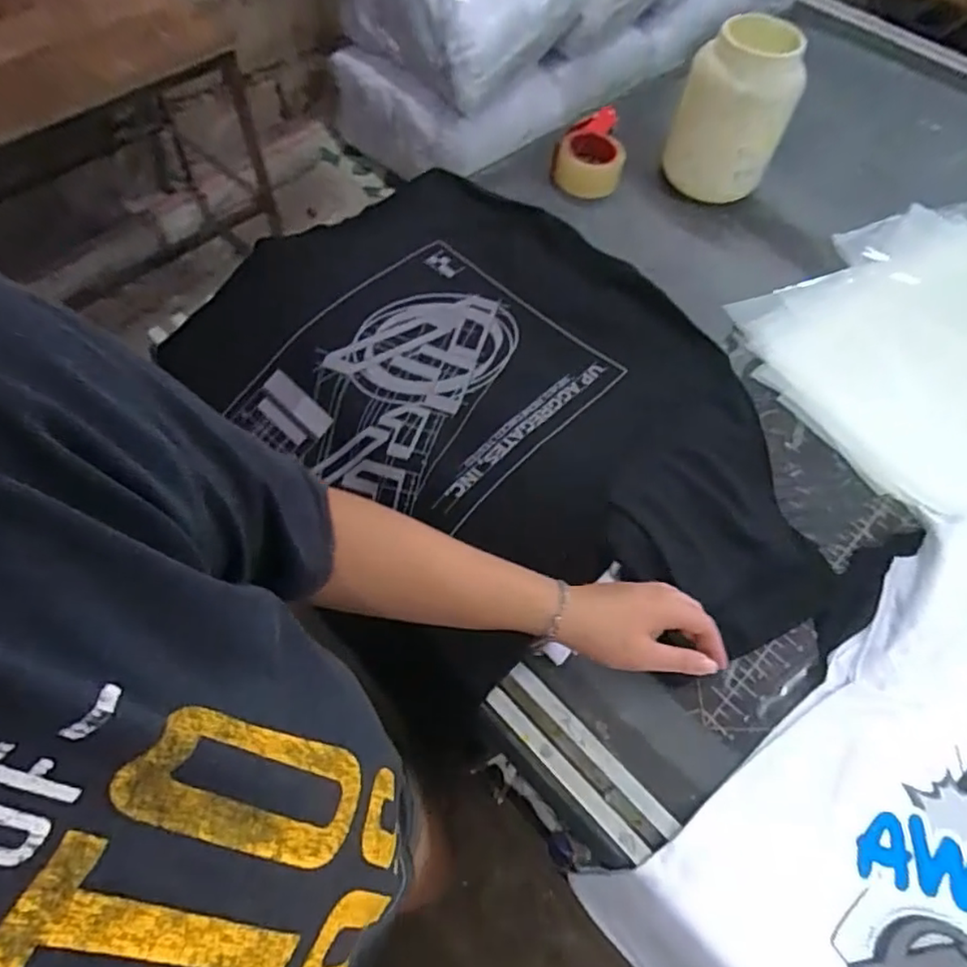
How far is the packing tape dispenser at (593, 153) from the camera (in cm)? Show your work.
Edge pixels: (602, 107), (602, 198)
Physical span ≈ 15.5 cm
Span in pixels = 198 − 107 = 91 px
Focal length ≈ 630 px
Depth = focal length × physical span / span in pixels = 630 × 15.5 / 91 = 107.3 cm
